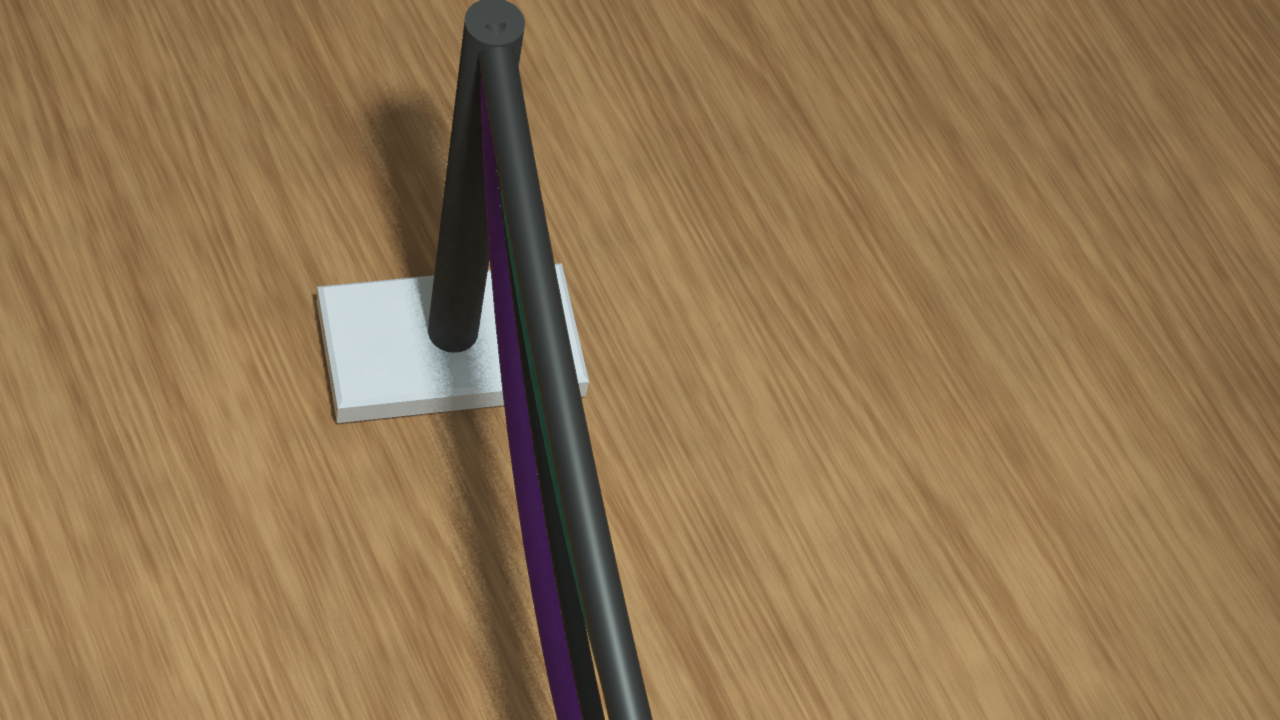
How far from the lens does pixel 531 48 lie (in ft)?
3.560

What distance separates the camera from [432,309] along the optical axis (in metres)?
0.964

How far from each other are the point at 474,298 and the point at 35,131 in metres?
0.213

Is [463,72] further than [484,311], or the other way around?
[484,311]

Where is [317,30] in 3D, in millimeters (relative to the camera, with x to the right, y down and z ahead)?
(-139, -142, 1074)

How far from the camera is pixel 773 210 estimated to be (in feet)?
3.464

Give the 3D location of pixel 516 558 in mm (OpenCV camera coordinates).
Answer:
(-47, 76, 950)

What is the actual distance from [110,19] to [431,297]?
213 millimetres

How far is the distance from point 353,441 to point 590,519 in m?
0.234

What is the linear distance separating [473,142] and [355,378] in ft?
0.460

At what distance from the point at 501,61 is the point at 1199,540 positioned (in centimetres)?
36.4

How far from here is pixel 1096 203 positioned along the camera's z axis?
1082 mm

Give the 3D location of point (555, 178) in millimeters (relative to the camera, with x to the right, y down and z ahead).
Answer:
(-36, -76, 1049)

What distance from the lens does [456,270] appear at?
931mm

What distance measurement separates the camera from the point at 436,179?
3.414 ft

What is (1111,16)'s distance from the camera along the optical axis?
3.746 feet

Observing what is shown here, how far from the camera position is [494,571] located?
946mm

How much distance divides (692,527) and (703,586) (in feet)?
0.084

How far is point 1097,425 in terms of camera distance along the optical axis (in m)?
1.020
